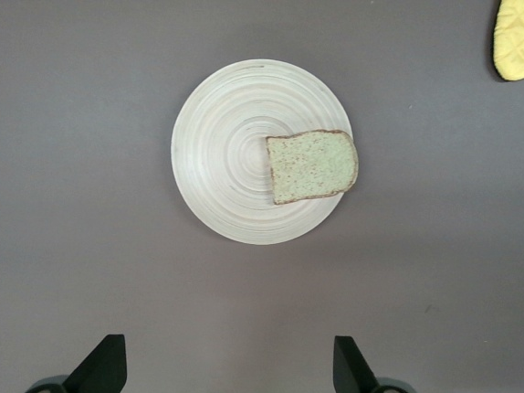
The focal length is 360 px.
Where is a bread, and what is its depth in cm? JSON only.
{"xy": [311, 166], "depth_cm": 58.6}
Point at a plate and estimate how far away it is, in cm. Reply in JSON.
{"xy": [226, 155], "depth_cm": 61.6}
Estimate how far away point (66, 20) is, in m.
0.581
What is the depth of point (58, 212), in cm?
64.5
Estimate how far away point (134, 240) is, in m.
0.656
